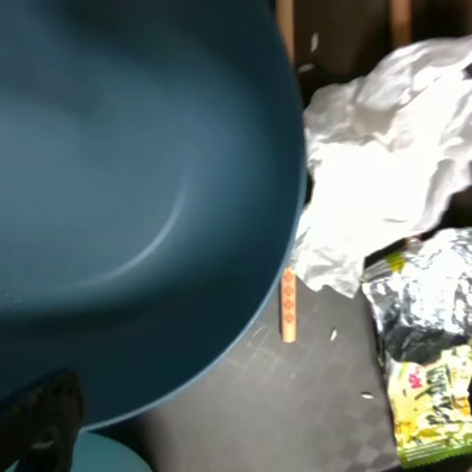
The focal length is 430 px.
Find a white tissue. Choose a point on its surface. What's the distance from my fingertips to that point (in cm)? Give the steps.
Where the fingertips would meet: at (274, 387), depth ≈ 9.5 cm
White tissue: at (396, 133), depth ≈ 17.6 cm
Ahead = object depth - fingertip depth = 17.6 - 9.5 = 8.1 cm
Right of the fingertips ≈ 5.0 cm
Down from the fingertips ≈ -7.7 cm
Distance = sqrt(ahead^2 + right^2 + down^2) = sqrt(8.1^2 + 5.0^2 + (-7.7)^2) = 12.2 cm
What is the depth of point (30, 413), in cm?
7.6
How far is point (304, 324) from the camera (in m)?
0.219
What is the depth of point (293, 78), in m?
0.140
